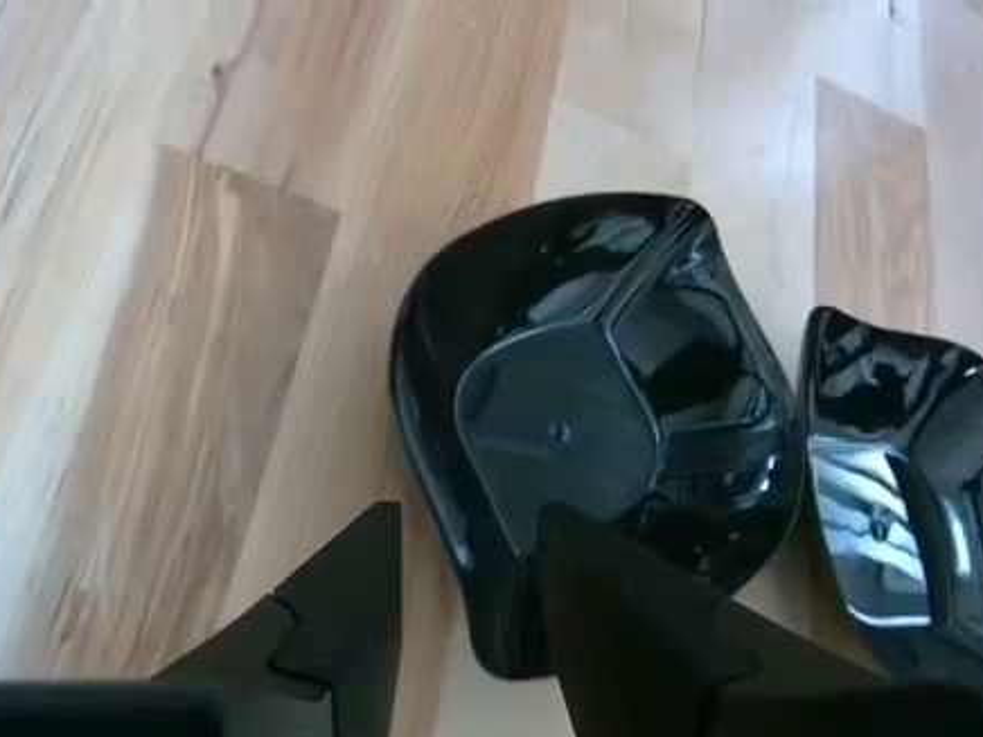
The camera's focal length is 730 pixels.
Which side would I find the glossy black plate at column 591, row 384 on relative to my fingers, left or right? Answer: right
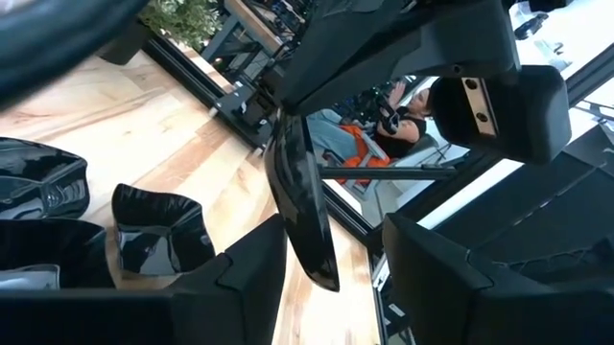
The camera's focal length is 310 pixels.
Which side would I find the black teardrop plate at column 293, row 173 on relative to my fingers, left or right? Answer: left
